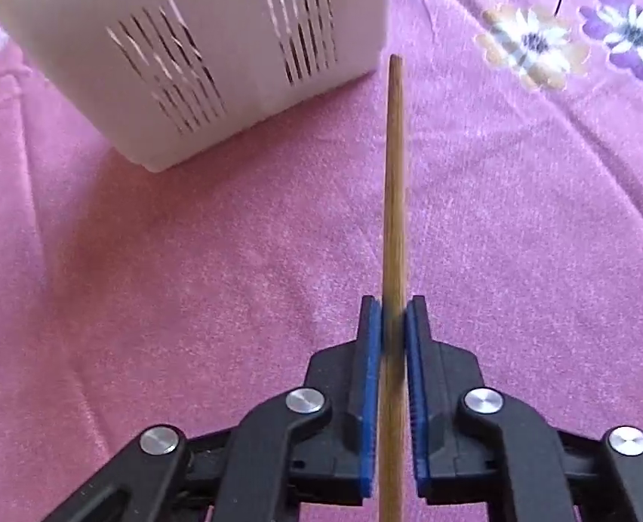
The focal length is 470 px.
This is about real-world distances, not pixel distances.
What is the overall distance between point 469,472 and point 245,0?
5.94 inches

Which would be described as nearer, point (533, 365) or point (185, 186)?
point (533, 365)

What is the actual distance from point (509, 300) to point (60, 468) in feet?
0.738

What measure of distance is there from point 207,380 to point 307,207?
3.42 inches

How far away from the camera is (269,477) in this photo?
0.067 metres

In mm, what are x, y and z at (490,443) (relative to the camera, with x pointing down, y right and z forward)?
(33, 28, 73)

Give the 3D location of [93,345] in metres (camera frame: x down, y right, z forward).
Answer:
(0.043, -0.109, 0.199)

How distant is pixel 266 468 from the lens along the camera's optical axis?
69mm

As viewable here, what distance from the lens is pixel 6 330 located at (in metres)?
0.207

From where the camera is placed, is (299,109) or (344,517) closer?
(344,517)

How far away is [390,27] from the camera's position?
0.223 m

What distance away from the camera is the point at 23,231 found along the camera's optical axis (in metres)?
0.221

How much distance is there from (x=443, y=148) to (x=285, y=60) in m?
0.081

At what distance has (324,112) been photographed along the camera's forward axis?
0.703 feet

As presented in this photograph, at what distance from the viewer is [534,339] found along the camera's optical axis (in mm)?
176

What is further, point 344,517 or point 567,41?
point 567,41

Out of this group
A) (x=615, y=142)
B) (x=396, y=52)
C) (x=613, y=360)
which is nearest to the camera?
(x=613, y=360)

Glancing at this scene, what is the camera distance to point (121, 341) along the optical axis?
198 mm

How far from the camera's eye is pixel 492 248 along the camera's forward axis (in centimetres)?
18.8

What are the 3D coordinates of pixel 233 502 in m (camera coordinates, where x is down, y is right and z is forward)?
(0.036, -0.014, 0.062)

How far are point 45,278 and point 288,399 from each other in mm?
187

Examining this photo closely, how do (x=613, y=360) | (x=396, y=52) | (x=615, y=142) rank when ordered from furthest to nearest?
(x=396, y=52)
(x=615, y=142)
(x=613, y=360)

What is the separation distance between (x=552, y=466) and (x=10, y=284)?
257mm
